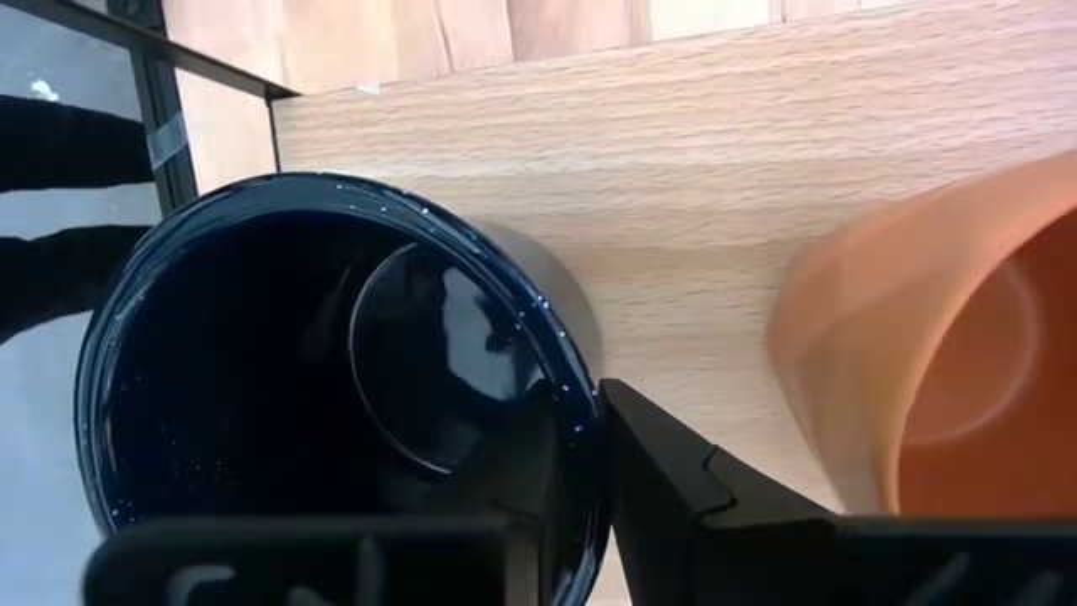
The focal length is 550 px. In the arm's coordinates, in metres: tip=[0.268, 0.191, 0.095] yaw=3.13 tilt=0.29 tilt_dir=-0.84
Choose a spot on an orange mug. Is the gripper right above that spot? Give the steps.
Orange mug: at (960, 371)
Spot straight below the gripper: (609, 337)
Offset right in the picture ≈ 0.095 m
Offset up in the picture ≈ -0.004 m
Picture right, in the arm's axes = (cos(yaw), sin(yaw)) = (cos(3.13), sin(3.13)) = (-1.000, 0.012)
Picture up, in the arm's axes = (-sin(yaw), cos(yaw)) = (-0.012, -1.000)
Move = offset right × picture right + offset up × picture up = 0.095 × (-1.000, 0.012) + (-0.004) × (-0.012, -1.000) = (-0.095, 0.005) m
Goal = tip + move = (0.268, 0.191) + (-0.095, 0.005) = (0.173, 0.196) m
Distance to move = √((-0.095)² + 0.005²) = 0.095 m
Lined up (within 0.02 m)? 0.095 ≥ 0.02, so no
